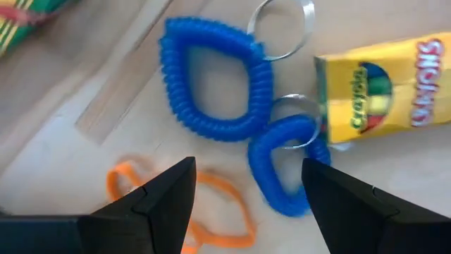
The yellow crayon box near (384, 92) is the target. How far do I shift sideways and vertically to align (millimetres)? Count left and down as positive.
[-54, -38]
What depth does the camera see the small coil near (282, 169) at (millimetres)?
126
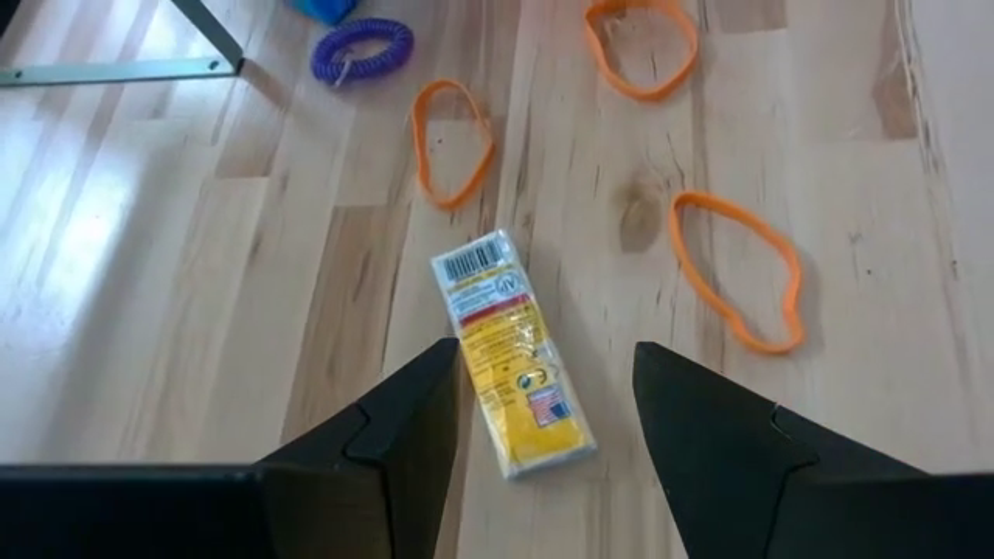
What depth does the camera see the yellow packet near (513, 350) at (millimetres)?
199
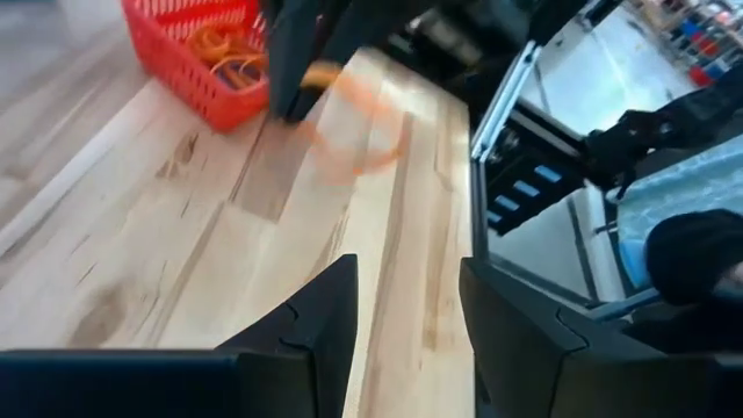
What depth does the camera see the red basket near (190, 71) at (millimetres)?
262
